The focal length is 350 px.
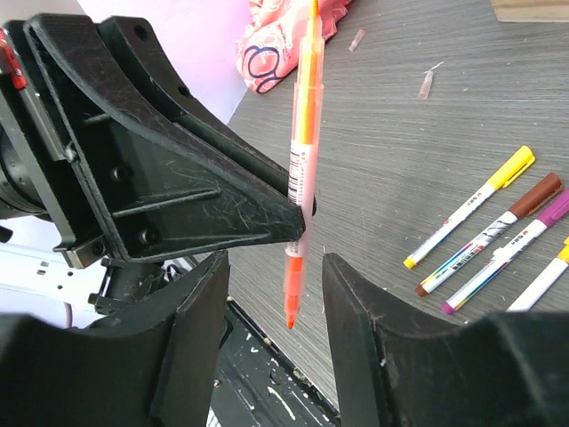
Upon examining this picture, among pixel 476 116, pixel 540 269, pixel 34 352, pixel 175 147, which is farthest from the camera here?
pixel 476 116

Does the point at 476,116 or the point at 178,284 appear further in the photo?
the point at 476,116

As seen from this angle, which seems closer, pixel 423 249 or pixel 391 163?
pixel 423 249

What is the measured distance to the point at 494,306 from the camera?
0.266 meters

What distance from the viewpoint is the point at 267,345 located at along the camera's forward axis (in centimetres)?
41.3

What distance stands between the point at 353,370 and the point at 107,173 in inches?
4.68

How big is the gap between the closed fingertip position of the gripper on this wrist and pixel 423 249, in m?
0.213

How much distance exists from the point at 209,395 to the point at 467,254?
0.831ft

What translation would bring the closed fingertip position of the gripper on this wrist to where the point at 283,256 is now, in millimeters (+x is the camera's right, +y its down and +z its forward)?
(7, 33, 303)

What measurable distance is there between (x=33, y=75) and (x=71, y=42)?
1.9 centimetres

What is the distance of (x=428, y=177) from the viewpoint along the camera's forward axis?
0.352 m

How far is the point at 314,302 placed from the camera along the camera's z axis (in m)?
0.388

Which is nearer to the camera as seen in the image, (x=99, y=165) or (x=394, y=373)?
(x=394, y=373)

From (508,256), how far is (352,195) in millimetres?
182

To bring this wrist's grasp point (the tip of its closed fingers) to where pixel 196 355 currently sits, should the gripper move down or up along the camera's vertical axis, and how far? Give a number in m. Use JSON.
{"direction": "down", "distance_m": 0.018}

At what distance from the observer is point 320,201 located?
448 mm

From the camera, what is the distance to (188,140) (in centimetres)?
13.4

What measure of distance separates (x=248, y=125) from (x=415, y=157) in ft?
1.230

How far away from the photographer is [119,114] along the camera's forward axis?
0.409 ft

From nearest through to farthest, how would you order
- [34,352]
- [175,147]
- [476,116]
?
[34,352]
[175,147]
[476,116]

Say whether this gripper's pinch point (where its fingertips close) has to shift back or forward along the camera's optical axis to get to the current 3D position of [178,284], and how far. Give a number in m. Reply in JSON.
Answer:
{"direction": "back", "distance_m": 0.046}

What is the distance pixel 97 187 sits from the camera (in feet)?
0.456

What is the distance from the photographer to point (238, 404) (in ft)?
1.307

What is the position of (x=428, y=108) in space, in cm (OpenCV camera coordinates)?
(16.6, -12.1, 38.8)

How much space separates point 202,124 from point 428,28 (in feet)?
1.372

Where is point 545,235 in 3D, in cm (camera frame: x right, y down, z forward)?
(20.1, 1.3, 26.2)

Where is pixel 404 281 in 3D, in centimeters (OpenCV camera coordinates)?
(11.6, 6.0, 32.5)
